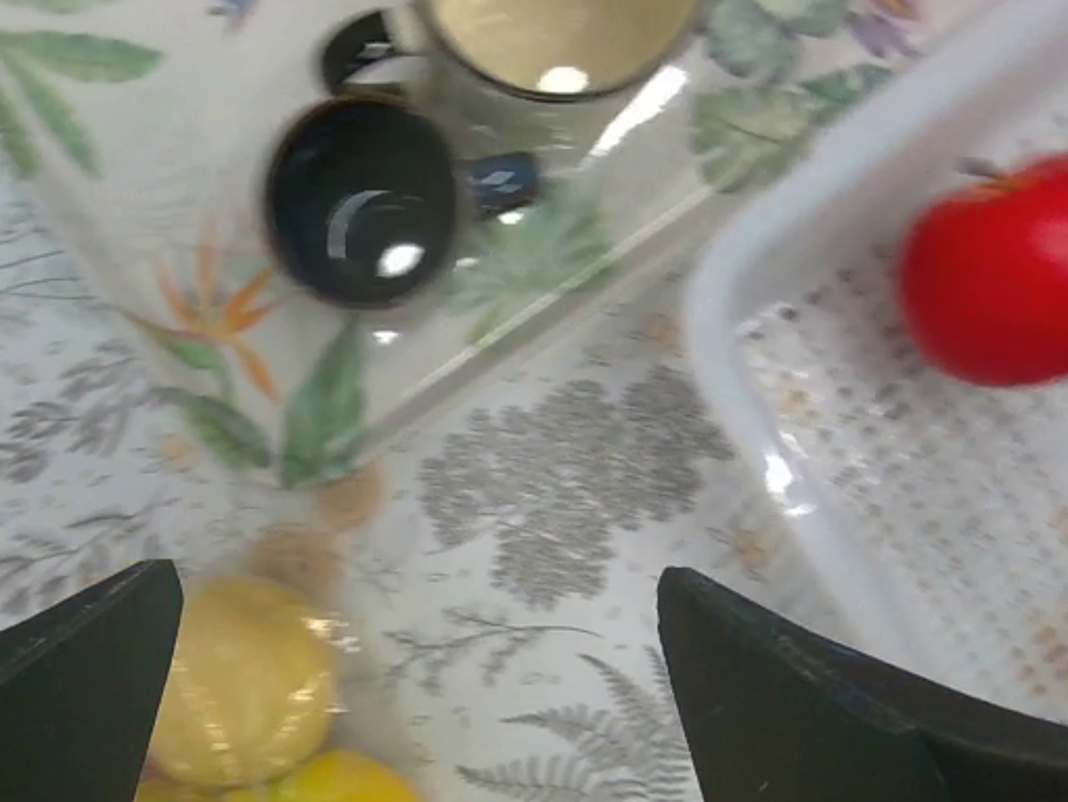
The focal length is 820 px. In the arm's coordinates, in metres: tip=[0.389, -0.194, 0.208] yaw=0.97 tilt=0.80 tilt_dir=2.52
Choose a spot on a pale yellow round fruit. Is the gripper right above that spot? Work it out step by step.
Pale yellow round fruit: at (246, 704)
Going straight down, the gripper lands at: (412, 492)
Error right in the image ≈ -0.056 m
Error up in the image ≈ -0.065 m
Image right, in the arm's axes = (cos(yaw), sin(yaw)) = (cos(0.97), sin(0.97)) = (0.565, 0.825)
Image up, in the arm's axes = (-sin(yaw), cos(yaw)) = (-0.825, 0.565)
Move = error right × image right + error up × image up = -0.056 × (0.565, 0.825) + (-0.065) × (-0.825, 0.565) = (0.022, -0.083) m
New position = tip + move = (0.389, -0.194) + (0.022, -0.083) = (0.411, -0.277) m
Distance to move = √(0.022² + (-0.083)²) = 0.086 m
Lined up (within 0.02 m)? 0.086 ≥ 0.02, so no
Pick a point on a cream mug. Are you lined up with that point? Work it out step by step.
Cream mug: at (539, 57)
Going straight down, the gripper lands at: (412, 492)
Error right in the image ≈ 0.037 m
Error up in the image ≈ 0.137 m
Image right, in the arm's axes = (cos(yaw), sin(yaw)) = (cos(0.97), sin(0.97)) = (0.565, 0.825)
Image up, in the arm's axes = (-sin(yaw), cos(yaw)) = (-0.825, 0.565)
Move = error right × image right + error up × image up = 0.037 × (0.565, 0.825) + 0.137 × (-0.825, 0.565) = (-0.092, 0.108) m
New position = tip + move = (0.389, -0.194) + (-0.092, 0.108) = (0.297, -0.086) m
Distance to move = √((-0.092)² + 0.108²) = 0.142 m
Lined up (within 0.02 m)? 0.142 ≥ 0.02, so no
